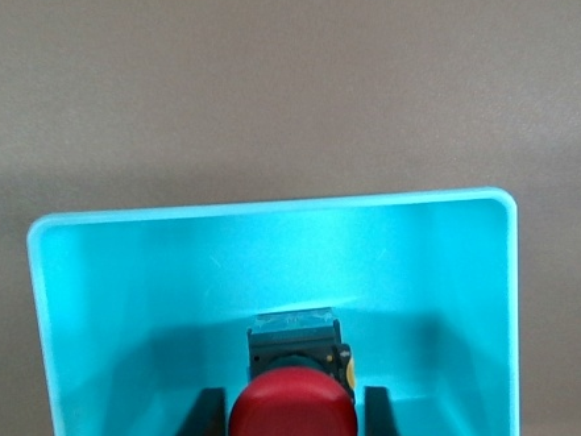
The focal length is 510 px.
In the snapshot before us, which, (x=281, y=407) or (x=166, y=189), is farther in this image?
(x=166, y=189)

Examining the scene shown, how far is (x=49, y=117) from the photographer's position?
0.216 m

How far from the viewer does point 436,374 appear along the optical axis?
0.222 metres

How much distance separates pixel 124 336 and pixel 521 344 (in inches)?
6.65

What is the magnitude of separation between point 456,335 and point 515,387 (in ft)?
0.154

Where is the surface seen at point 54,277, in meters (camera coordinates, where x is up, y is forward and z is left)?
(-0.017, 0.155, 0.069)

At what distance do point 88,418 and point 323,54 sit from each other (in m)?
0.159

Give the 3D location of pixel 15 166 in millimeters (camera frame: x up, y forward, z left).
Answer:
(21, 218, 113)

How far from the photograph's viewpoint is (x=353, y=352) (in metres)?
0.224

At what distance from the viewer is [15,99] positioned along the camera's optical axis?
0.706 feet

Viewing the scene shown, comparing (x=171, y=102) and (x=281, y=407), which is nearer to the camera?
(x=281, y=407)

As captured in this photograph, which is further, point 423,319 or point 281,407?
point 423,319

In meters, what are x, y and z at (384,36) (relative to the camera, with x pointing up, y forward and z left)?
(0.075, 0.208, -0.039)

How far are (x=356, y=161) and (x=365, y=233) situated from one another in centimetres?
3.1

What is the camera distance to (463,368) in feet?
0.638

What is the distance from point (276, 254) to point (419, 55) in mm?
103

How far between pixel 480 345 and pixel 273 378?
0.250 feet

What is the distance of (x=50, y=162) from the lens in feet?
0.714

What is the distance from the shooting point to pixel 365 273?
0.719 feet

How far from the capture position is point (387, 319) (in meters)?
0.221

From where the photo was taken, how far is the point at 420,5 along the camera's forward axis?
0.207 meters
